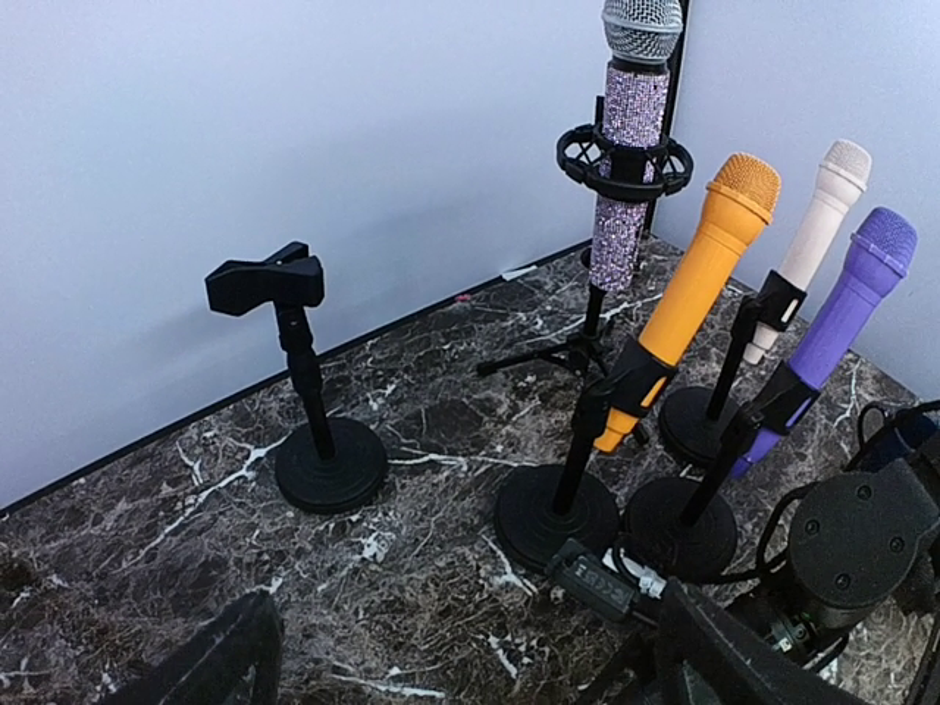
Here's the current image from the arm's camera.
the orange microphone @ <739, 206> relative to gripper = 0.172 m right; 0.061 m up; 0.225 m forward
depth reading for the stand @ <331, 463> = 0.451 m
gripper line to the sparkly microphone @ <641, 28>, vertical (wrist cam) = 0.163 m up
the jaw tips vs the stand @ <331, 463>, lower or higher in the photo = lower
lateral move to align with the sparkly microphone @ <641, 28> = 0.102 m right
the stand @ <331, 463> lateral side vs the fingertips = left
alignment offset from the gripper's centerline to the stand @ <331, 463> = 0.122 m left; 0.188 m down
